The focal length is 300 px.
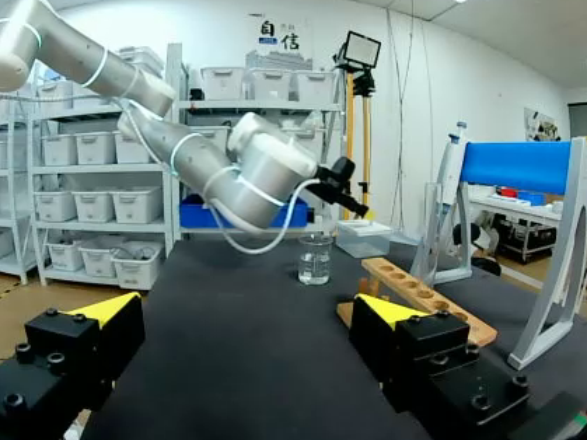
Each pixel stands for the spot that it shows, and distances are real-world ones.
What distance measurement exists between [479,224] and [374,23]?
7.971 feet

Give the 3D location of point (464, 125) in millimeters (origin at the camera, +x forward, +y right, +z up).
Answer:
(434, 304, 153)

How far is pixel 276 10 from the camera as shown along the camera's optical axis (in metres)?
2.193

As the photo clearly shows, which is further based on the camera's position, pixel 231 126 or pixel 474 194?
pixel 474 194

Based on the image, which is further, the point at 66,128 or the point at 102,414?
the point at 66,128

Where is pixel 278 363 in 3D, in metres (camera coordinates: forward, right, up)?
(0.316, -0.013, -0.168)

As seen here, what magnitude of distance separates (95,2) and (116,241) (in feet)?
7.716

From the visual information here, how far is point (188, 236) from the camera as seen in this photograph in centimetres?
218.7

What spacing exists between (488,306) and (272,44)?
8.320 ft

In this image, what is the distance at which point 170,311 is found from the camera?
0.412 metres

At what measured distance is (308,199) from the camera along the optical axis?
2576 mm

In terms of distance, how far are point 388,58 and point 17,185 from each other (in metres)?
3.846

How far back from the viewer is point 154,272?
6.009 feet

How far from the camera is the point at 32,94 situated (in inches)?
56.83

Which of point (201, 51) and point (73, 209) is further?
point (201, 51)

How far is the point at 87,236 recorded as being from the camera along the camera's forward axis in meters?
2.061

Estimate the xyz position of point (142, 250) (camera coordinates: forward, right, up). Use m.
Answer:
(1.983, -1.111, -0.242)

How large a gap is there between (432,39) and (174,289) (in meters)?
3.441

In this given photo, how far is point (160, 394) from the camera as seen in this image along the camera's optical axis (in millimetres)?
240

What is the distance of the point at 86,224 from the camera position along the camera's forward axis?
5.574ft

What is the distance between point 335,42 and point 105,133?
212.5cm
